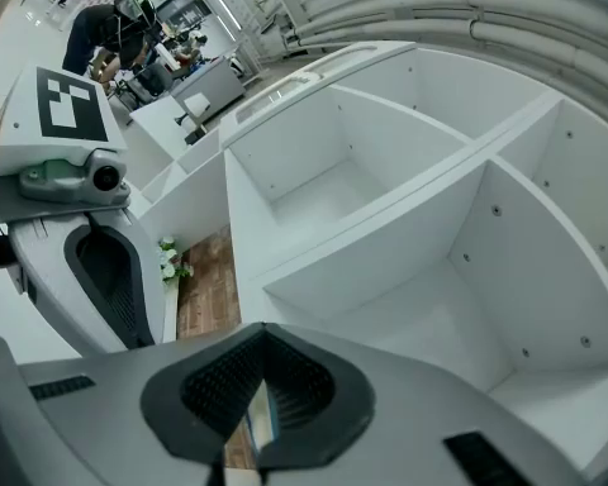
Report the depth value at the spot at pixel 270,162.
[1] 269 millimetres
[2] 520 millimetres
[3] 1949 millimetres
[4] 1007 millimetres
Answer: [2]
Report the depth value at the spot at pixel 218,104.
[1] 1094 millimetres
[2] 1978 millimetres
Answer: [2]
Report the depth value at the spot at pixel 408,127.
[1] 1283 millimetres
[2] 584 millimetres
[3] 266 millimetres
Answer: [3]
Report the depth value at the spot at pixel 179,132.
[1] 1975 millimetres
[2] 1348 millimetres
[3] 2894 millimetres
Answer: [2]
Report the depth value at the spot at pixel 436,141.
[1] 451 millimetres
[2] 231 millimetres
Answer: [2]
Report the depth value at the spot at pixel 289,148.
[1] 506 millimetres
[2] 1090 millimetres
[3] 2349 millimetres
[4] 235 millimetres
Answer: [1]
